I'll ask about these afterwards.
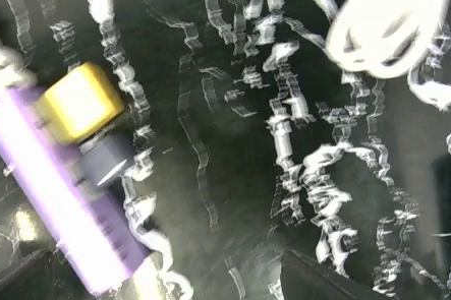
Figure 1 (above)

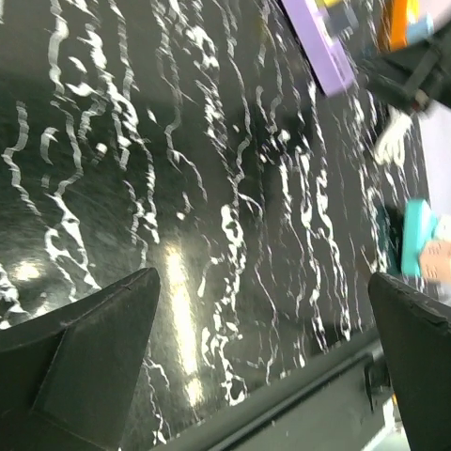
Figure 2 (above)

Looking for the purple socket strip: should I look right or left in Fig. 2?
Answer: right
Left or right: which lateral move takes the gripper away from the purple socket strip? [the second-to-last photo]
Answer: right
